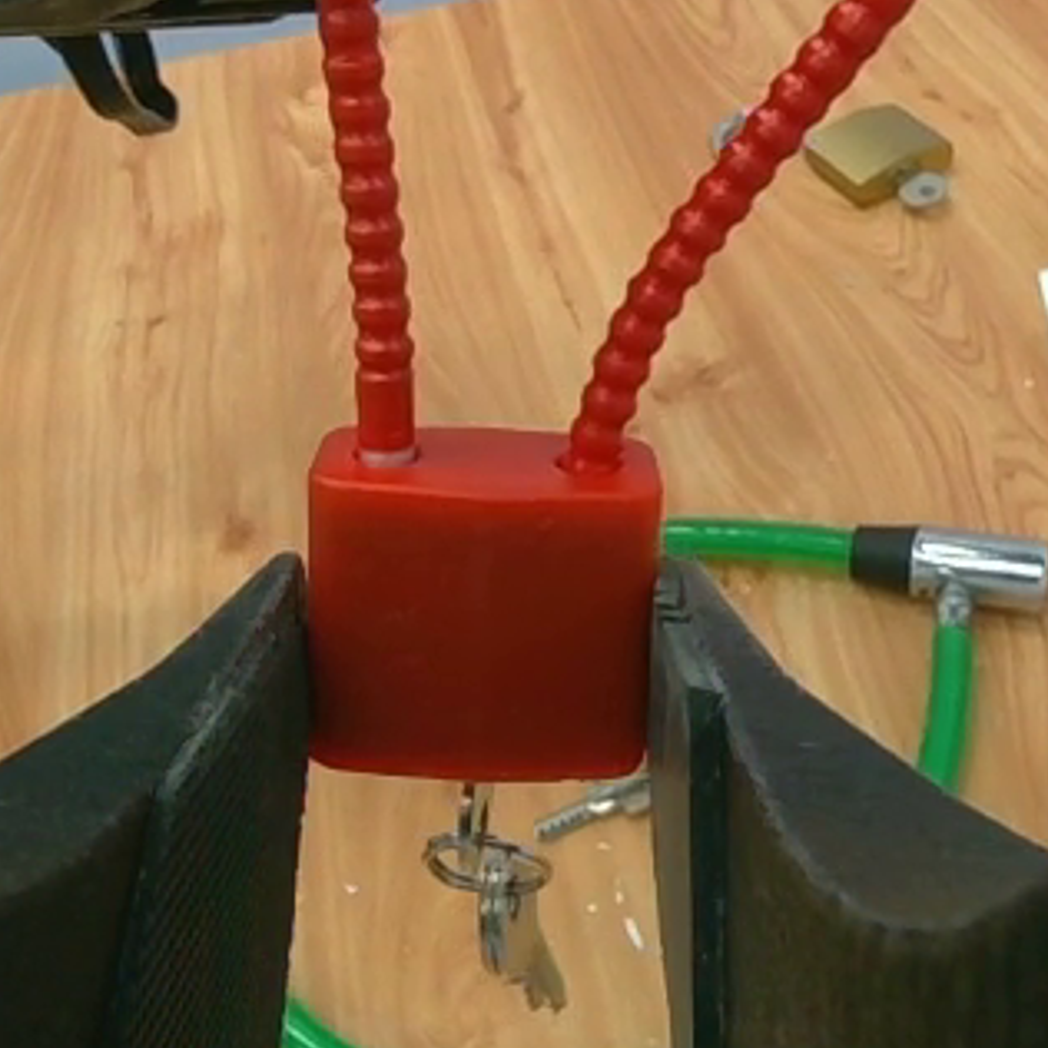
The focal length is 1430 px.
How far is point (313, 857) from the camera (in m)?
0.400
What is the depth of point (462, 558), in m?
0.132
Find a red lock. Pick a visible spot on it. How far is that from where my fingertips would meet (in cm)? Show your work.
Where the fingertips would meet: at (489, 593), depth ~ 14.9 cm
Red lock: at (475, 548), depth ~ 13.2 cm
Forward = object depth - fingertip depth = 13.2 - 14.9 = -1.7 cm
Right of the fingertips ~ -0.1 cm
Down from the fingertips ~ -0.6 cm
Total distance = sqrt(forward**2 + right**2 + down**2) = sqrt((-1.7)**2 + (-0.1)**2 + (-0.6)**2) = 1.8 cm
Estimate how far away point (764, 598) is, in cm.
44.8
